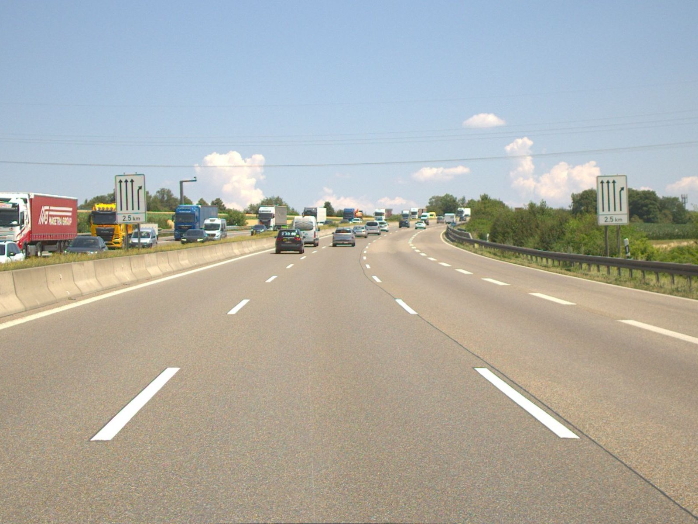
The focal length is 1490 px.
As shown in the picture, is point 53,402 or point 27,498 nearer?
point 27,498

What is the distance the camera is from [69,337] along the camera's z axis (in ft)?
72.6

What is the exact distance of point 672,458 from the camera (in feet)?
35.0

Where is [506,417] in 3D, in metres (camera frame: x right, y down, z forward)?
(1.35, 1.32, 12.89)

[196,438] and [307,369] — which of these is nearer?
[196,438]

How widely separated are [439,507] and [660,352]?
12.2 m

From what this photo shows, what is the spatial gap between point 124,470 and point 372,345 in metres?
11.3

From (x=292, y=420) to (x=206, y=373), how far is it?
167 inches

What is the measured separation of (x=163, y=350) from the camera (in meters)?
19.6

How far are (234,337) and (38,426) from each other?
1069cm

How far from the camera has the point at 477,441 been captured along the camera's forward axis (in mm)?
11365

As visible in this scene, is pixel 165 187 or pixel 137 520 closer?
pixel 137 520

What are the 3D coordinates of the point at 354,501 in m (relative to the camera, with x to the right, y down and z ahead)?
(0.03, 1.40, 8.84)

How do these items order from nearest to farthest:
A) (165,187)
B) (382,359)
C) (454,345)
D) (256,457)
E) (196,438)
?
(256,457) → (196,438) → (382,359) → (454,345) → (165,187)

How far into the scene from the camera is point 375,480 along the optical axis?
31.1ft

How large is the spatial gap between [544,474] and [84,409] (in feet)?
15.9

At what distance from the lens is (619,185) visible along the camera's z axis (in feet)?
200

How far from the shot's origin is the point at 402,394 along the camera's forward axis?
14.7m

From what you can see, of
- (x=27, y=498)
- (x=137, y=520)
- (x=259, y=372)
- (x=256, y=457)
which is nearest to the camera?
(x=137, y=520)

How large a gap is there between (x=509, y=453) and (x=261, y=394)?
4294 millimetres

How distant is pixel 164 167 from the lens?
6141 cm

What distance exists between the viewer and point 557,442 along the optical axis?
448 inches

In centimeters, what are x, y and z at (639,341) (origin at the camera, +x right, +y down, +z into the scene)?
(432, 117, 2229)
